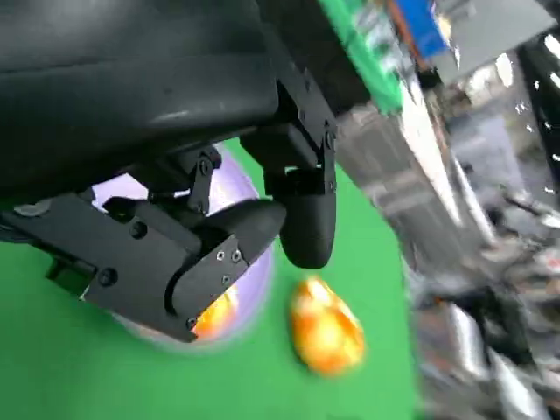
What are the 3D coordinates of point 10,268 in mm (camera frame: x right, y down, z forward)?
(-159, 33, 197)

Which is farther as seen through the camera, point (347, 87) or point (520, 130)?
point (520, 130)

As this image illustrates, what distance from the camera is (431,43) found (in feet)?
3.549

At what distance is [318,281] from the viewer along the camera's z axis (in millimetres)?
386

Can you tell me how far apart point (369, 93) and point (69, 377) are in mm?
1049

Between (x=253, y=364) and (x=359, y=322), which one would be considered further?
(x=359, y=322)

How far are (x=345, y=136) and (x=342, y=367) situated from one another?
0.964m

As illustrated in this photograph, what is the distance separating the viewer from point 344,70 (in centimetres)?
101.6

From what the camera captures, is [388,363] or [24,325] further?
[388,363]

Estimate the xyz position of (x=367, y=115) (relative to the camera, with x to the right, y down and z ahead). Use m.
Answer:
(0.266, -0.313, 1.116)

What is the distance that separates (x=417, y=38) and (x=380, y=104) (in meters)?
0.245

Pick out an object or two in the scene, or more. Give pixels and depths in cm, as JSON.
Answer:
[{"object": "orange bread", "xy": [325, 332], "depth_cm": 34.2}, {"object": "plate", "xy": [255, 278], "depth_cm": 34.1}]

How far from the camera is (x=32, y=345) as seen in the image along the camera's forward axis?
0.621 ft

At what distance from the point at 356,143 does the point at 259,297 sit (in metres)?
1.002

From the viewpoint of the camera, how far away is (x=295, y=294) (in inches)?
15.45

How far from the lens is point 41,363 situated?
189 millimetres

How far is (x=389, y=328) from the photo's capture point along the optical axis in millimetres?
555

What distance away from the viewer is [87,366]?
0.673ft
